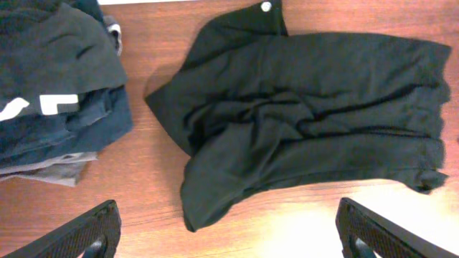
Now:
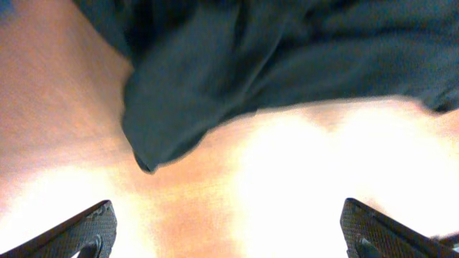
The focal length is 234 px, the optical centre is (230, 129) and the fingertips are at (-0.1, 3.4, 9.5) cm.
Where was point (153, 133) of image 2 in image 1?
[199, 201]
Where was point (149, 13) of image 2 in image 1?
[202, 129]
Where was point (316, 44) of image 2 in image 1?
[305, 142]
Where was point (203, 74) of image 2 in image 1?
[232, 161]
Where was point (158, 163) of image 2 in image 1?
[199, 223]
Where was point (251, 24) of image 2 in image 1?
[261, 131]
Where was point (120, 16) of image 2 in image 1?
[186, 131]
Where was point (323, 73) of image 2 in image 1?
[314, 160]
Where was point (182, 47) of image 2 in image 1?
[220, 145]
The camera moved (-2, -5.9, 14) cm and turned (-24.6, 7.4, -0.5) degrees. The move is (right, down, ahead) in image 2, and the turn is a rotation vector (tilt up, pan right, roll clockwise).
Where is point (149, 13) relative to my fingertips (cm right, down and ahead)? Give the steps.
In image 1: (202, 129)
Lens distortion: small
With the camera's turn undone = (202, 129) rotated by (24.6, -7.4, 0.5) degrees = (166, 20)
Disparity in x = 166 − 149 = 17 px
Pixels from centre = 166 − 230 = -64 px
Depth = (focal length × move right − pixels from centre × move ahead) ÷ disparity = (234 × (-2) − (-64) × 14) ÷ 17 = (-468 − (-896)) ÷ 17 = 428 ÷ 17 = 25.2 cm
Right of the camera ≈ -8.8 cm
Down from the camera ≈ -12.7 cm
From the fingertips = (right, down, depth) − fingertips = (-8.8, -12.7, 25.2) − (-0.1, 3.4, 9.5) = (-8.7, -16.1, 15.7) cm
Would closing now pinch that exact spot? no
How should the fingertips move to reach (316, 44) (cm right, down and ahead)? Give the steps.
In image 1: (305, 142)
Lens distortion: small
With the camera's turn undone = (305, 142) rotated by (24.6, -7.4, 0.5) degrees = (277, 39)
Disparity in x = 277 − 316 = -39 px
Pixels from centre = 277 − 230 = 47 px
Depth = (focal length × move right − pixels from centre × move ahead) ÷ disparity = (234 × (-2) − 47 × 14) ÷ (-39) = (-468 − 658) ÷ (-39) = -1126 ÷ (-39) = 28.9 cm
Right of the camera ≈ 10.8 cm
Down from the camera ≈ -10.6 cm
From the fingertips = (right, down, depth) − fingertips = (10.8, -10.6, 28.9) − (-0.1, 3.4, 9.5) = (10.9, -14.0, 19.4) cm
Would closing now pinch that exact spot? no
